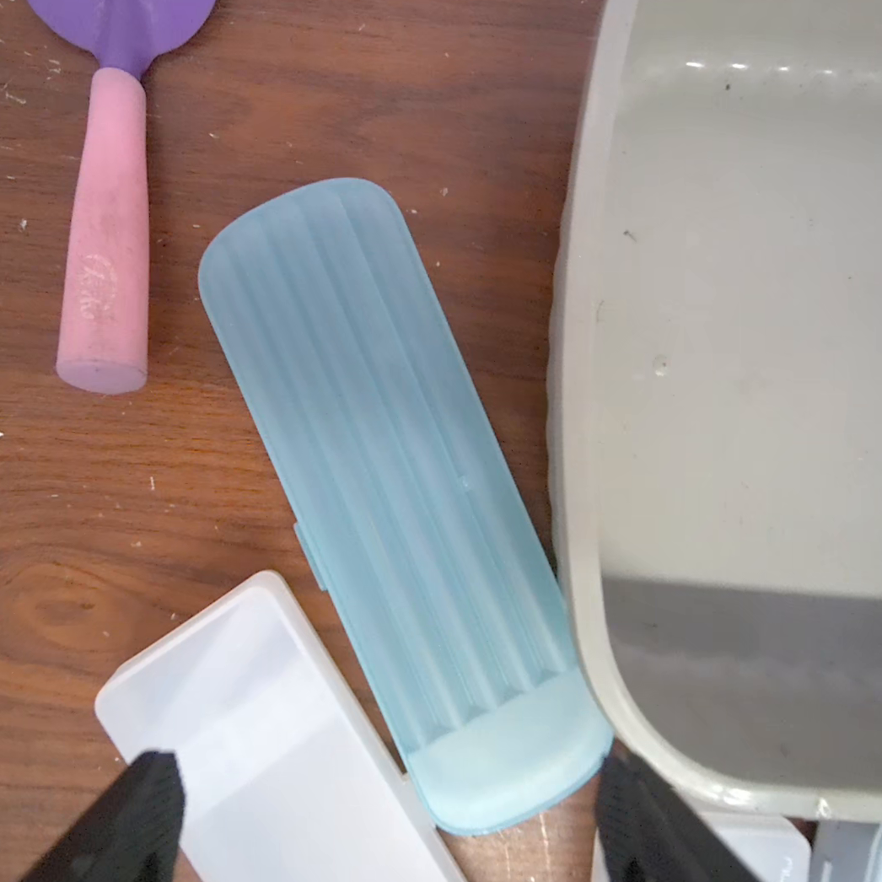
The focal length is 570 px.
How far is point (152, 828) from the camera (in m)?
0.081
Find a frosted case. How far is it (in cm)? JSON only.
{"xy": [272, 734], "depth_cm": 19.8}
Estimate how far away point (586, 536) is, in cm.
16.1
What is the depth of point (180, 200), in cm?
21.8
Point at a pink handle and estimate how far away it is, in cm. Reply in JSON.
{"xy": [105, 244], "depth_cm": 18.4}
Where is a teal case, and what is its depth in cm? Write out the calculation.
Position in the image: (384, 465)
Endpoints: (276, 198), (535, 815)
Apparent size = √((535 - 276)² + (815 - 198)²) = 669 px
Real size ≈ 22.7 cm
Depth = focal length × real size / apparent size = 570 × 22.7 / 669 = 19.3 cm
